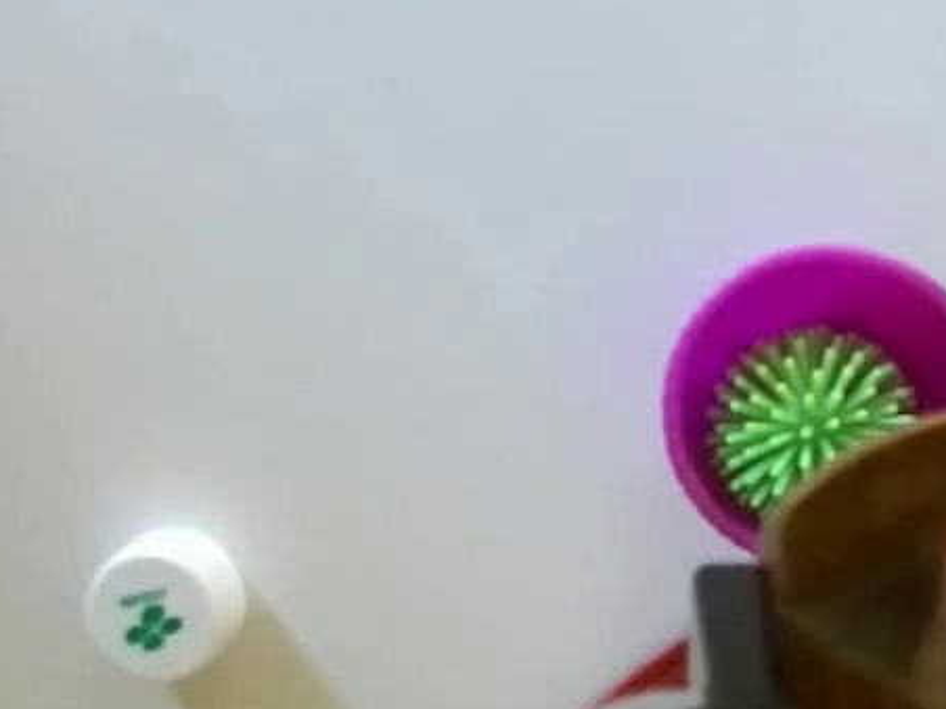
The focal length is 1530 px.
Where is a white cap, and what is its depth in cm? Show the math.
Location: (164, 597)
Edges: (110, 658), (220, 549)
Size in pixels = sqrt((220 - 110)^2 + (658 - 549)^2) = 155 px
Real size ≈ 3.2 cm
Distance from the camera = focal length * real size / size in pixels = 1530 * 3.2 / 155 = 31.6 cm
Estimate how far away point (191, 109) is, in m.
0.31
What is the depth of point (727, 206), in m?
0.30
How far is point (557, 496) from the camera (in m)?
0.32
